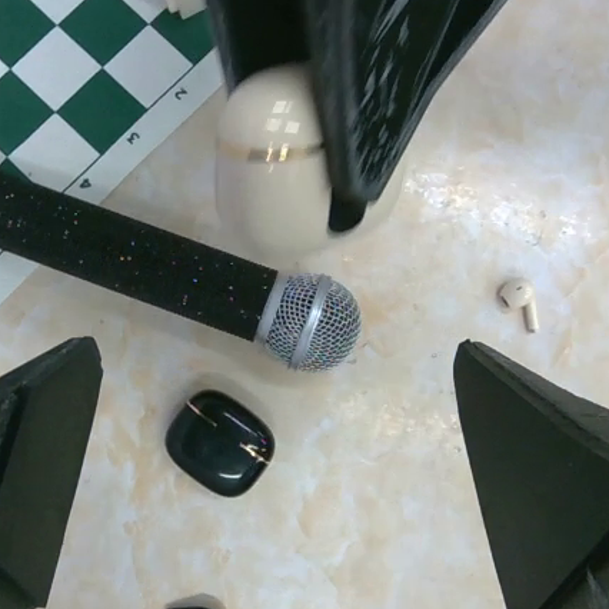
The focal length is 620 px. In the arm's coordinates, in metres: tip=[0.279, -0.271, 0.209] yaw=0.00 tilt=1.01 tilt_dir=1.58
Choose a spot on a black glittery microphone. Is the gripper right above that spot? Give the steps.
Black glittery microphone: at (285, 310)
Going straight down, the gripper lands at: (276, 361)
Gap right in the picture ≈ 0.004 m
Gap up in the picture ≈ 0.024 m
Picture right, in the arm's axes = (cos(yaw), sin(yaw)) = (cos(0.00), sin(0.00)) = (1.000, 0.000)
Picture up, in the arm's axes = (-sin(yaw), cos(yaw)) = (0.000, 1.000)
Move = gap right × picture right + gap up × picture up = 0.004 × (1.000, 0.000) + 0.024 × (0.000, 1.000) = (0.004, 0.024) m
Target = tip + move = (0.279, -0.271) + (0.004, 0.024) = (0.283, -0.247) m
Distance to move = √(0.004² + 0.024²) = 0.024 m
Lined up (within 0.02 m)? 0.024 ≥ 0.02, so no
